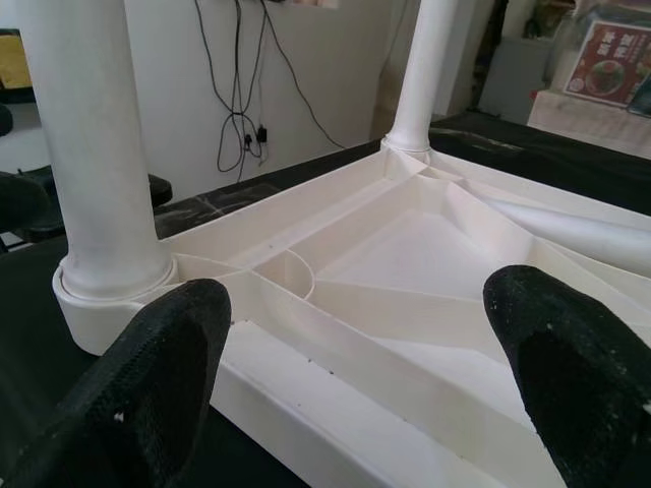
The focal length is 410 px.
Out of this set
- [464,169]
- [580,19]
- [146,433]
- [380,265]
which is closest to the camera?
[146,433]

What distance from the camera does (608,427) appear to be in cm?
6.2

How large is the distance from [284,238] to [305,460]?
5.67 inches

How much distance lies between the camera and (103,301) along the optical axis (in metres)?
0.175

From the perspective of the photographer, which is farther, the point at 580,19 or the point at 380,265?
the point at 580,19

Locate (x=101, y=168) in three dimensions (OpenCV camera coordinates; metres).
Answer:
(-0.091, -0.029, 0.164)

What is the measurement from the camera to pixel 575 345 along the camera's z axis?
69mm

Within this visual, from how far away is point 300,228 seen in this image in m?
0.273

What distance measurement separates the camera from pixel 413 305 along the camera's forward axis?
183 millimetres

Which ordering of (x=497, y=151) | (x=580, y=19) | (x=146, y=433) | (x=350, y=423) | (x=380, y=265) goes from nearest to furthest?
(x=146, y=433) → (x=350, y=423) → (x=380, y=265) → (x=497, y=151) → (x=580, y=19)

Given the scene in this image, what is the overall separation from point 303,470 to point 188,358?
9.0 cm

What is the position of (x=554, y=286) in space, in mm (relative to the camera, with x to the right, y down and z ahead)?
(47, 9, 84)

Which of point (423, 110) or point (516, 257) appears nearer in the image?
point (516, 257)

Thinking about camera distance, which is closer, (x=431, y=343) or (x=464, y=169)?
(x=431, y=343)

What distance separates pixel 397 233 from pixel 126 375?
0.794 ft

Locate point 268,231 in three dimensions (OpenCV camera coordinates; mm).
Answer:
(-37, -6, 253)

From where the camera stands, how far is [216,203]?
315mm

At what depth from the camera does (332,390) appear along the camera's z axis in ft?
0.500

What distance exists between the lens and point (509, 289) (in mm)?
91

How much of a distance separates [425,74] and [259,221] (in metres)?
0.204

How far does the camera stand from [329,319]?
6.19 inches

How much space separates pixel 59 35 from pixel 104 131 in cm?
3.5

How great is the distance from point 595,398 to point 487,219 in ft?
0.743
